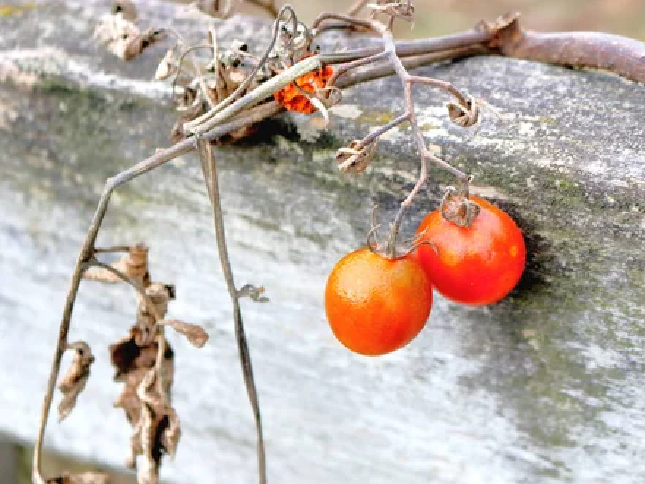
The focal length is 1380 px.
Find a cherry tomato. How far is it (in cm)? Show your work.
Pixel: (378, 301)
Edges: (326, 309), (432, 293)
Size in pixels = sqrt((432 - 326)^2 + (309 - 293)^2) = 107 px
Real size ≈ 2.4 cm
Depth = focal length * real size / size in pixels = 1380 * 2.4 / 107 = 31.0 cm
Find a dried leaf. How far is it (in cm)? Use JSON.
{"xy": [148, 391], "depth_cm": 34.7}
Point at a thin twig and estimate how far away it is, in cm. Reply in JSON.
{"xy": [237, 323], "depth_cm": 33.4}
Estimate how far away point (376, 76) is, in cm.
34.8
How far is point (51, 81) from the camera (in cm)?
37.3
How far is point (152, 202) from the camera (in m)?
0.38
